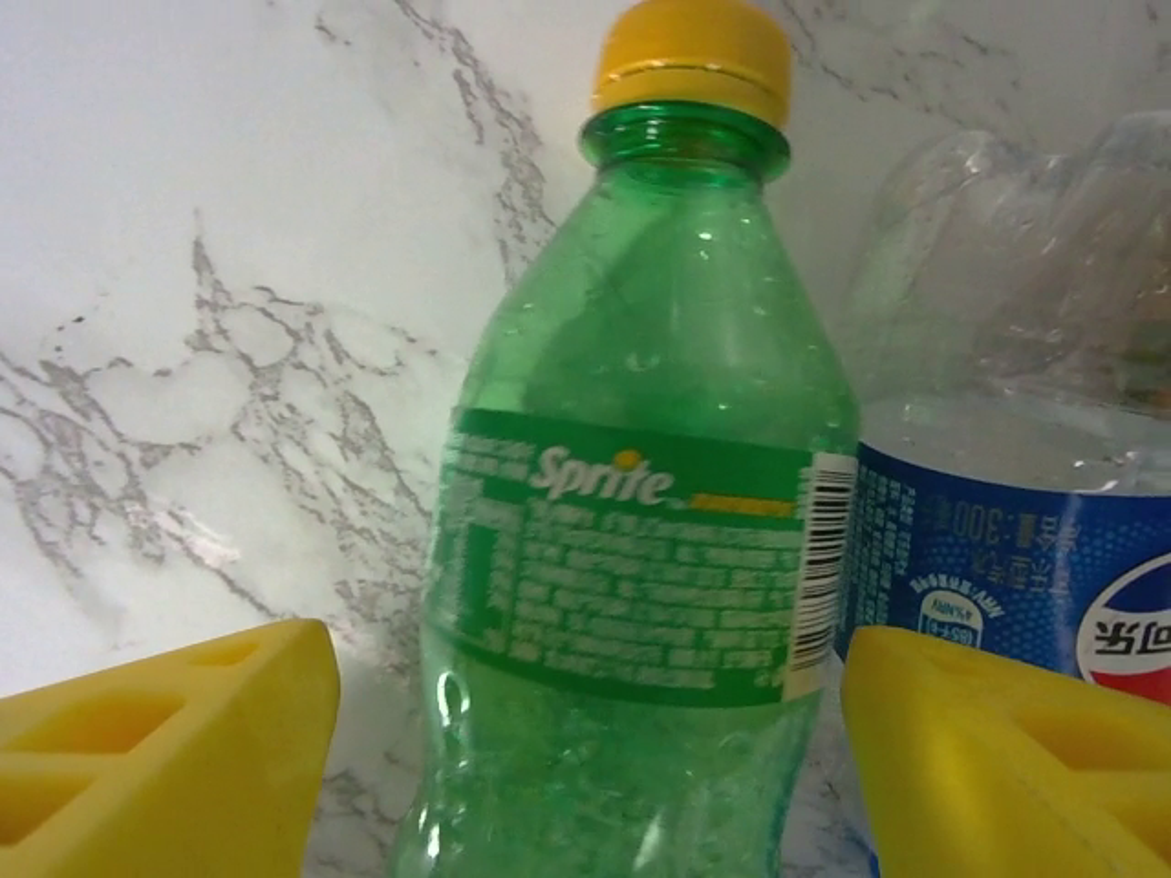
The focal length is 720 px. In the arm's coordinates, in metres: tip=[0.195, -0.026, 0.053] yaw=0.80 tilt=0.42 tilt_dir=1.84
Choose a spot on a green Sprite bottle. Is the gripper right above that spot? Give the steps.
Green Sprite bottle: pixel (639, 549)
Spot straight below the gripper: (590, 659)
Offset right in the image ≈ 0.004 m
Offset up in the image ≈ 0.018 m
Image right, in the arm's axes = (cos(yaw), sin(yaw)) = (cos(0.80), sin(0.80)) = (0.697, 0.717)
Image up, in the arm's axes = (-sin(yaw), cos(yaw)) = (-0.717, 0.697)
Move = offset right * image right + offset up * image up = 0.004 * (0.697, 0.717) + 0.018 * (-0.717, 0.697) = (-0.010, 0.015) m
Goal = tip + move = (0.195, -0.026) + (-0.010, 0.015) = (0.185, -0.011) m
Length of the move = sqrt((-0.010)^2 + 0.015^2) = 0.018 m
Lined up (within 0.02 m)? 0.018 < 0.02, so yes
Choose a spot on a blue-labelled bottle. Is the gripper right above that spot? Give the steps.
Blue-labelled bottle: pixel (1025, 549)
Spot straight below the gripper: (590, 659)
Offset right in the image ≈ 0.057 m
Offset up in the image ≈ 0.014 m
Image right, in the arm's axes = (cos(yaw), sin(yaw)) = (cos(0.80), sin(0.80)) = (0.697, 0.717)
Image up, in the arm's axes = (-sin(yaw), cos(yaw)) = (-0.717, 0.697)
Move = offset right * image right + offset up * image up = 0.057 * (0.697, 0.717) + 0.014 * (-0.717, 0.697) = (0.030, 0.051) m
Goal = tip + move = (0.195, -0.026) + (0.030, 0.051) = (0.225, 0.025) m
Length of the move = sqrt(0.030^2 + 0.051^2) = 0.059 m
Lined up (within 0.02 m)? 0.059 >= 0.02, so no
